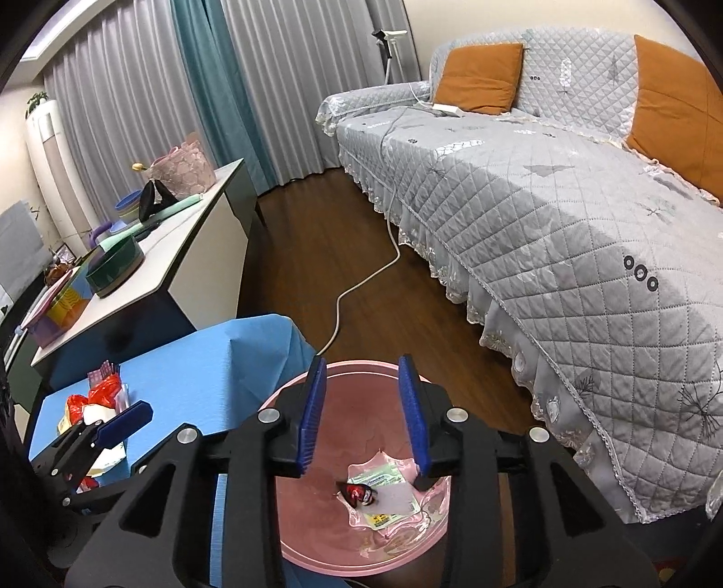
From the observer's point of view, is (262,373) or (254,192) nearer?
(262,373)

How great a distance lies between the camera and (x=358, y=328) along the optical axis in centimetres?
76.0

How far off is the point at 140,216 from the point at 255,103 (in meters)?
1.47

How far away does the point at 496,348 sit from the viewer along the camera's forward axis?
52.5cm

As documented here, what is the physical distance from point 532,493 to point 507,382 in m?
0.58

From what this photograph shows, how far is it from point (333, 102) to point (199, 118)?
1.06m

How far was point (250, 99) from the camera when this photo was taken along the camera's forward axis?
4.964ft

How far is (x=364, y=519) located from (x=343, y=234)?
104.3cm

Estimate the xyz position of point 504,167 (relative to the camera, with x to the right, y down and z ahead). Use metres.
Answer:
(0.223, -0.202, 0.357)

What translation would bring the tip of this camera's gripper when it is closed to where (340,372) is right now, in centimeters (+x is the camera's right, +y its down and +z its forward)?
(-2.8, 5.6, 20.5)

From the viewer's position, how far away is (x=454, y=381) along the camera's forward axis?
0.57m

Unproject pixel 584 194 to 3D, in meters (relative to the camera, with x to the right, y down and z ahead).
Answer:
(0.290, -0.133, 0.256)

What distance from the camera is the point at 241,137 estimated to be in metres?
1.63

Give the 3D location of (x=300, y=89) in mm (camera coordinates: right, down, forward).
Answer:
(-442, -1497, 1559)

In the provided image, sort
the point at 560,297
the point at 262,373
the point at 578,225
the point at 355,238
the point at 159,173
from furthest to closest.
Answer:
1. the point at 355,238
2. the point at 159,173
3. the point at 262,373
4. the point at 560,297
5. the point at 578,225

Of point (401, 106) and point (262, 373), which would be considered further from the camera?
point (401, 106)

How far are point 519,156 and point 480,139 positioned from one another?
0.541 feet

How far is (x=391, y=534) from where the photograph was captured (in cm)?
34.8

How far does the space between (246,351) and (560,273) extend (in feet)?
1.45

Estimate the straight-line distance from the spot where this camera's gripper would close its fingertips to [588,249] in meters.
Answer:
0.28

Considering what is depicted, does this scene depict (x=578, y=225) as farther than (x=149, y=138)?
No

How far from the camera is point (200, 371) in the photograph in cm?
32.2

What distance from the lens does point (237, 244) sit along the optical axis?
2.630 feet

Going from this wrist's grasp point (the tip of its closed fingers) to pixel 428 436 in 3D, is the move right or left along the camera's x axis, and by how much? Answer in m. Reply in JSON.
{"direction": "right", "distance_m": 0.018}

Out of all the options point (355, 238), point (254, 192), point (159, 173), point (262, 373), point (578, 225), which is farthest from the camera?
point (254, 192)

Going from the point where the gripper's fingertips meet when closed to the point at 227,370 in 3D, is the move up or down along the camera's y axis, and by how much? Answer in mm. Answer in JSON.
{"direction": "down", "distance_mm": 59}

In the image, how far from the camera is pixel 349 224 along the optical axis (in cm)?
124.0
